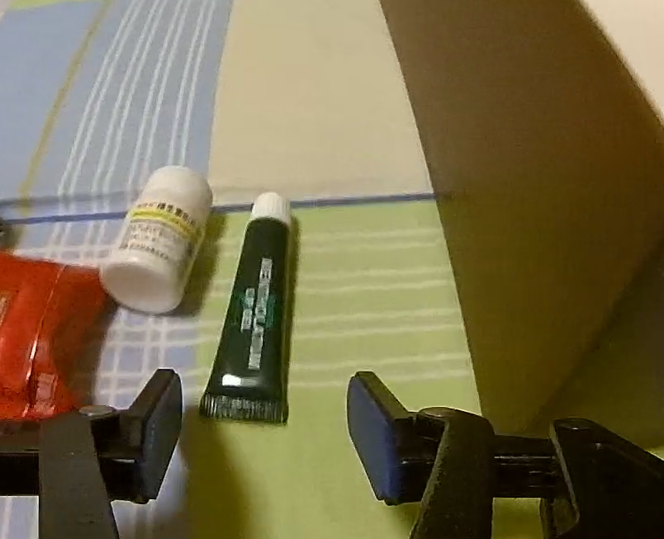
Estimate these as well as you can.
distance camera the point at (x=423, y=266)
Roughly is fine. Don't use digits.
eight inches
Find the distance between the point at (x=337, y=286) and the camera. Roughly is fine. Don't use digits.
eight inches
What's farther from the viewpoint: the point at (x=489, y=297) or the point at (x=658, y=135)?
the point at (x=489, y=297)
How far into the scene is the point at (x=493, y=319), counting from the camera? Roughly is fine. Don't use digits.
six inches
